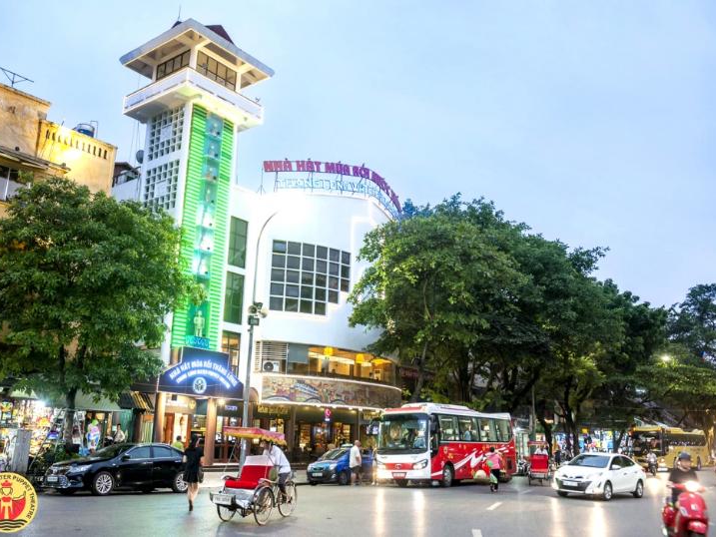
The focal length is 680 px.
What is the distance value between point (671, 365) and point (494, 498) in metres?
31.2

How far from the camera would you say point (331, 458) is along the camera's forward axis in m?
27.1

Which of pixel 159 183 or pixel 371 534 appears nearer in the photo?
pixel 371 534

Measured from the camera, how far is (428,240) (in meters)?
33.1

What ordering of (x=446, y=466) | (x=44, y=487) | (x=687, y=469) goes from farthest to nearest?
1. (x=446, y=466)
2. (x=44, y=487)
3. (x=687, y=469)

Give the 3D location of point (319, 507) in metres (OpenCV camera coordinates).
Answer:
(-0.96, 5.88, 16.70)

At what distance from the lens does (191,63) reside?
35880 millimetres

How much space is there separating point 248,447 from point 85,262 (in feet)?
30.6

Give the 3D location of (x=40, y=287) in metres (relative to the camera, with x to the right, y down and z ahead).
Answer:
(-10.03, 0.62, 21.39)

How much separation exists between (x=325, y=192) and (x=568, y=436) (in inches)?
987

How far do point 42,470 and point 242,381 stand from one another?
45.4 feet

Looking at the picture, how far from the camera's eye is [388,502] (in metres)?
18.3

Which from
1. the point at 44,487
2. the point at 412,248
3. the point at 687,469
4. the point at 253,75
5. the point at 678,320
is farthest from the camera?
the point at 678,320

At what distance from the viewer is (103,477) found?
18891mm

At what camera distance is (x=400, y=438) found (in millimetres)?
26199

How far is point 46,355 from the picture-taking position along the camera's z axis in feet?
72.9

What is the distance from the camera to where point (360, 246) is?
41627mm

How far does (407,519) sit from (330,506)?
3.26 m

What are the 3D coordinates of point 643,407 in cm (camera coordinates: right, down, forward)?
(1972, 962, 4704)

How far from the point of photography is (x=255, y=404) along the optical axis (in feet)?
117

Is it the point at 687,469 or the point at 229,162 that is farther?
the point at 229,162

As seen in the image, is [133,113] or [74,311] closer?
[74,311]

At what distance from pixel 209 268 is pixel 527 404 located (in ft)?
81.0
